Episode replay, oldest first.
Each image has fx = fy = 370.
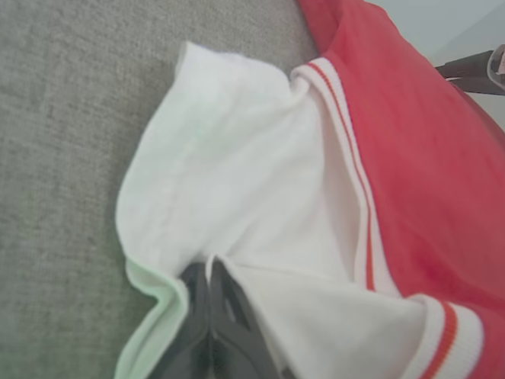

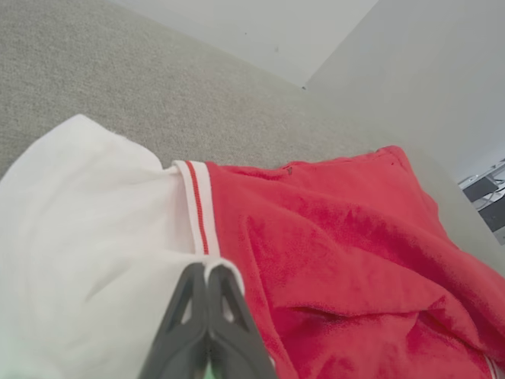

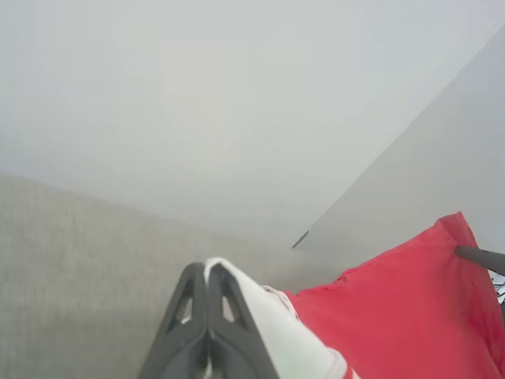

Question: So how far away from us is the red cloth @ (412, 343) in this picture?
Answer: about 0.338 metres

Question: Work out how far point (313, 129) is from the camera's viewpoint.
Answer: about 0.575 metres

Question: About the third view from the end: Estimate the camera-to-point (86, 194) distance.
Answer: about 0.075 metres

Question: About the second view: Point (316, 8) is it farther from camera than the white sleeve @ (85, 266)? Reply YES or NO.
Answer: YES

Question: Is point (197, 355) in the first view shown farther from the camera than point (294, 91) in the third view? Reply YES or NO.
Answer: NO

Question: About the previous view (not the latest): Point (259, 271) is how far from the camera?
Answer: about 0.160 metres

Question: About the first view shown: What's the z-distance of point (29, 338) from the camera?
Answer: about 0.060 metres

